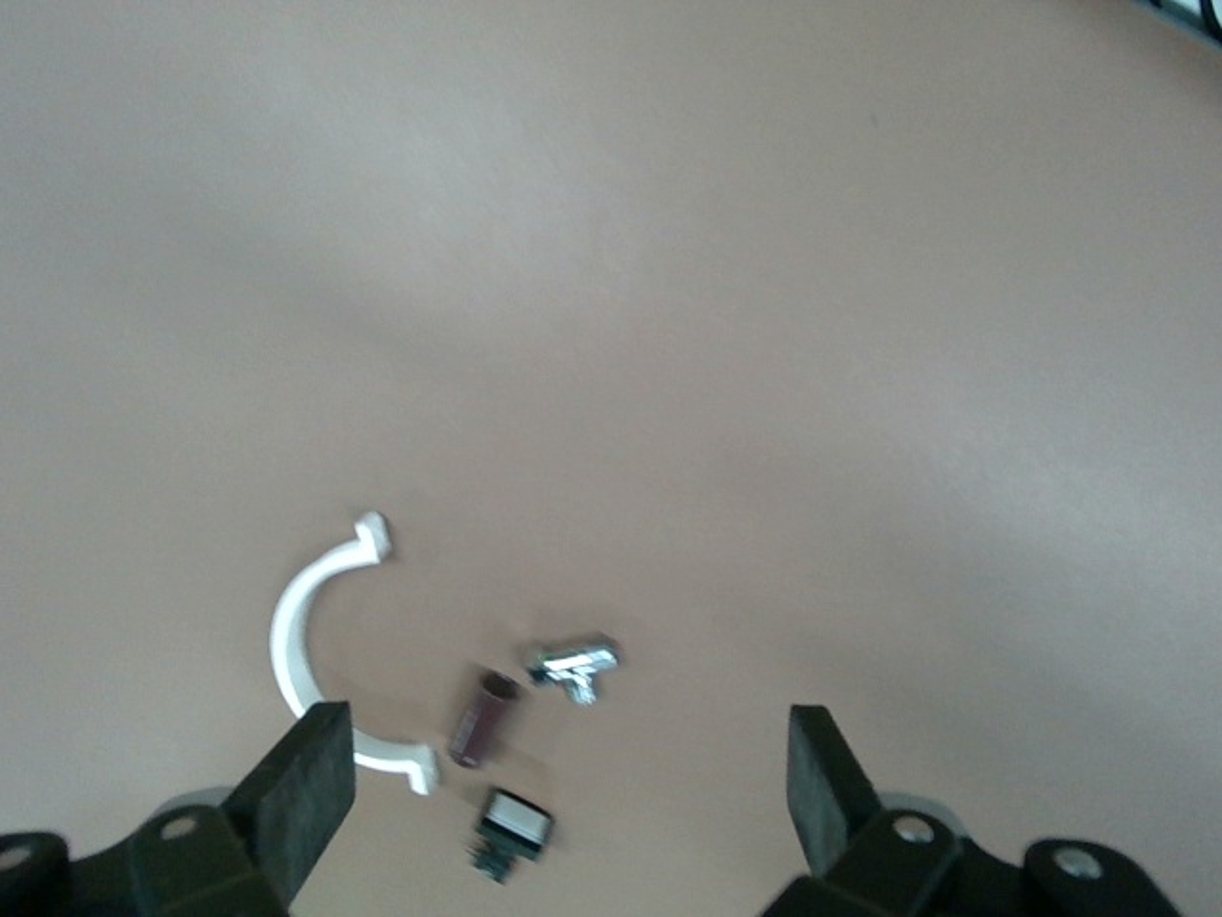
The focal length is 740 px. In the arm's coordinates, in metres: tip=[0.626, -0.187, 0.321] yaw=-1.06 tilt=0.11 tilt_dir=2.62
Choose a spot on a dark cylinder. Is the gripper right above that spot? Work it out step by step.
Dark cylinder: at (478, 730)
Where the gripper would land: (648, 489)
Offset right in the image ≈ -0.117 m
Offset up in the image ≈ -0.162 m
Image right, in the arm's axes = (cos(yaw), sin(yaw)) = (cos(-1.06), sin(-1.06)) = (0.489, -0.872)
Image up, in the arm's axes = (-sin(yaw), cos(yaw)) = (0.872, 0.489)
Move = offset right × image right + offset up × image up = -0.117 × (0.489, -0.872) + (-0.162) × (0.872, 0.489) = (-0.198, 0.023) m
Goal = tip + move = (0.626, -0.187) + (-0.198, 0.023) = (0.428, -0.164) m
Distance to move = √((-0.198)² + 0.023²) = 0.199 m
Lined up (within 0.02 m)? 0.199 ≥ 0.02, so no
